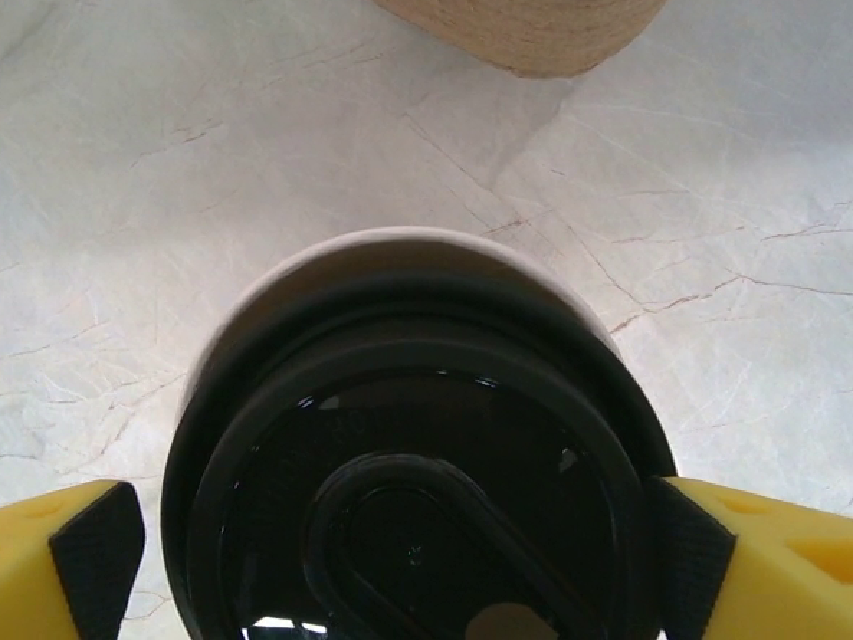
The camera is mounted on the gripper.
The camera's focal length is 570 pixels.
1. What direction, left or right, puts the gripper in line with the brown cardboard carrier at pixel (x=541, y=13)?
Right
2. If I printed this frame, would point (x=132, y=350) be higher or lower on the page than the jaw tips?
Higher
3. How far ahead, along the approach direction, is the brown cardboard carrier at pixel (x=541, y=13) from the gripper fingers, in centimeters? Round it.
About 8 cm
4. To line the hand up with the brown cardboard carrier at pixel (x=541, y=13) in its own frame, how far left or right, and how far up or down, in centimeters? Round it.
4 cm to the right, 7 cm up
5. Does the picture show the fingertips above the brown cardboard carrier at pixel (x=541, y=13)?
No
